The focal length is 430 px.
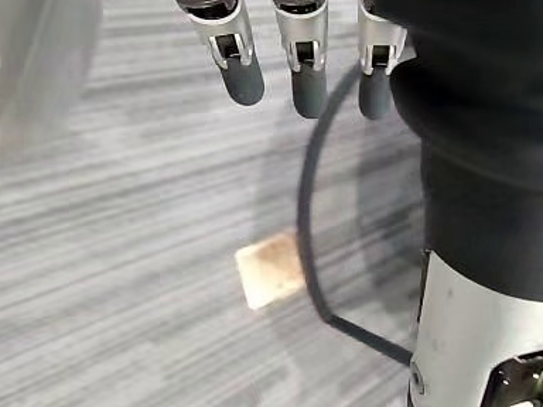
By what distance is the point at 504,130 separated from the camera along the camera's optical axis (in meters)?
0.058

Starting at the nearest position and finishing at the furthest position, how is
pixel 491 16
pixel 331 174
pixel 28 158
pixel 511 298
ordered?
pixel 491 16
pixel 511 298
pixel 28 158
pixel 331 174

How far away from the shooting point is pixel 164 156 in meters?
0.653

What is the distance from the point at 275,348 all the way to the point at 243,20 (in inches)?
26.44

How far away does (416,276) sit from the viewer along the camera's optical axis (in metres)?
0.861

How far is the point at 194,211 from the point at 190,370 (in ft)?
0.811

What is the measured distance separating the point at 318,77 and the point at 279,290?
23.30 inches

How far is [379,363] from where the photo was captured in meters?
0.838

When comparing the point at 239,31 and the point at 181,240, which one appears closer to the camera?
the point at 239,31

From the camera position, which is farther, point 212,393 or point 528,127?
point 212,393

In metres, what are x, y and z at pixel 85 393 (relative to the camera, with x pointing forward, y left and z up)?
(0.634, 0.247, -0.260)

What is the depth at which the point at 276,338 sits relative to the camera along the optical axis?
741 mm

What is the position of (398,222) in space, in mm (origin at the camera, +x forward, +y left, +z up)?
(832, -254, -38)

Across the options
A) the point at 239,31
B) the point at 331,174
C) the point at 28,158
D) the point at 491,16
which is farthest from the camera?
the point at 331,174

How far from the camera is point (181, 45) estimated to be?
2.132ft

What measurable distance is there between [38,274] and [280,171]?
1.175ft

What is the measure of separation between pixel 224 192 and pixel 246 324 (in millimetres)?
219

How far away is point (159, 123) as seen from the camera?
0.646 metres

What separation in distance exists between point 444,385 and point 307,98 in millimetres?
136

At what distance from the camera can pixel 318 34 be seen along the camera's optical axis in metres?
0.159

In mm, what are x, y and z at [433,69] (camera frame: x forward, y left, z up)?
(65, -26, 21)

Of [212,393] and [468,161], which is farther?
[212,393]

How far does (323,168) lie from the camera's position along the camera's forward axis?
75.7 cm
